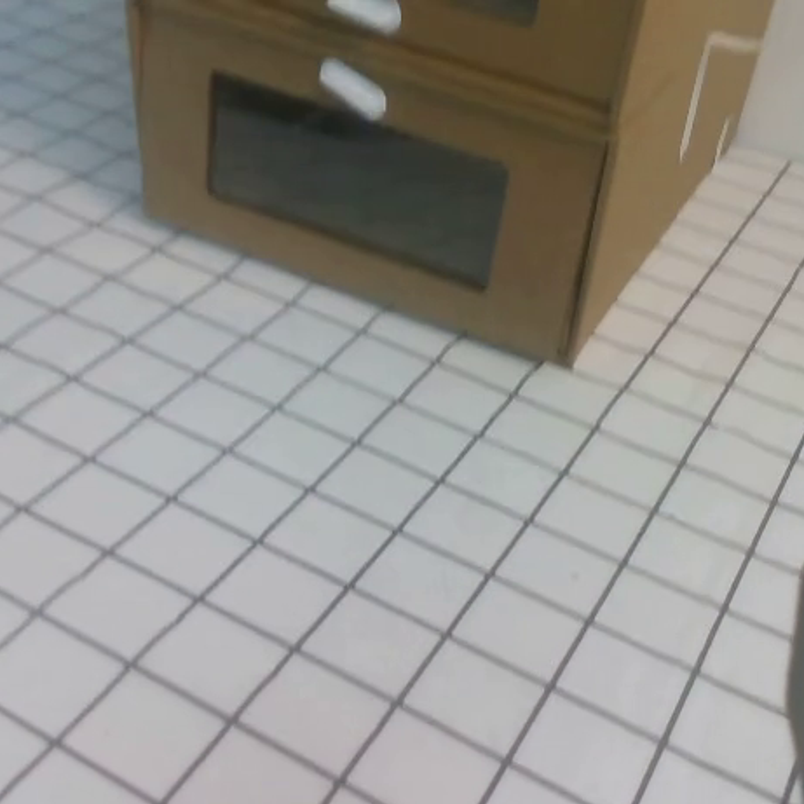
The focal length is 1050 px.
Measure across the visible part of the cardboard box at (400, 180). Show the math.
Actual size ~ 36.2 cm
Edge pixels: (145, 180), (700, 180)
Size in pixels = 700 - 145 = 555 px
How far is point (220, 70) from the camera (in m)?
0.57
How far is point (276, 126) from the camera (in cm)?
57.6
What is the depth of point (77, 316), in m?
0.58
